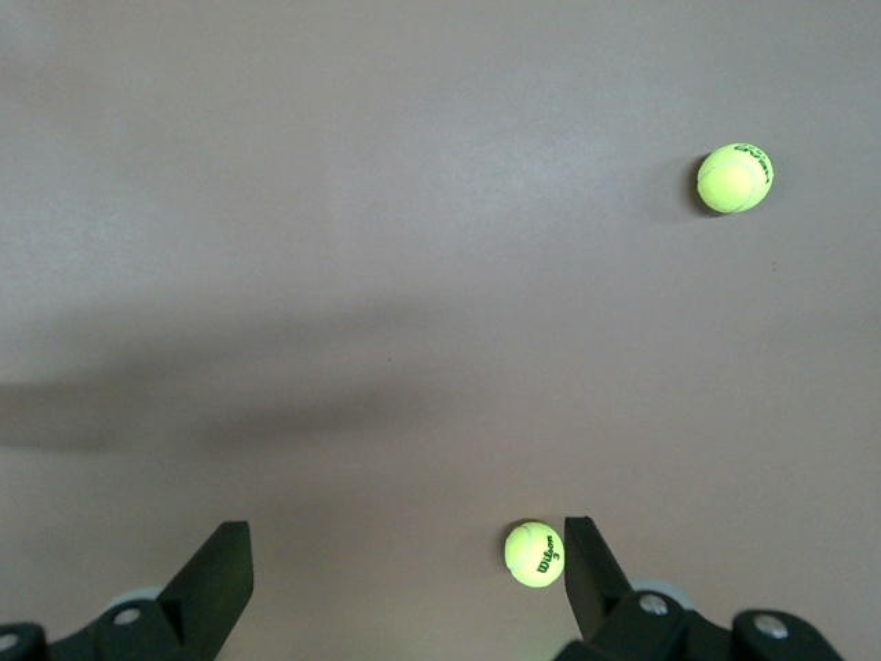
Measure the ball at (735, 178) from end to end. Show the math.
True size ≈ 6.5 cm
Endpoints: (735, 143), (735, 212)
Apparent size = 212 - 143 = 69 px
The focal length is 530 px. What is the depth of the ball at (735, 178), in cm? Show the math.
Distance from the camera = focal length * true size / apparent size = 530 * 6.5 / 69 = 49.9 cm
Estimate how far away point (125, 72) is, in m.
0.532
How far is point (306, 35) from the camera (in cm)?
52.6
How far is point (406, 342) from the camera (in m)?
0.586
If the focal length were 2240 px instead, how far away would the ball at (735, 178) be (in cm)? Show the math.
Distance from the camera = focal length * true size / apparent size = 2240 * 6.5 / 69 = 211.0 cm
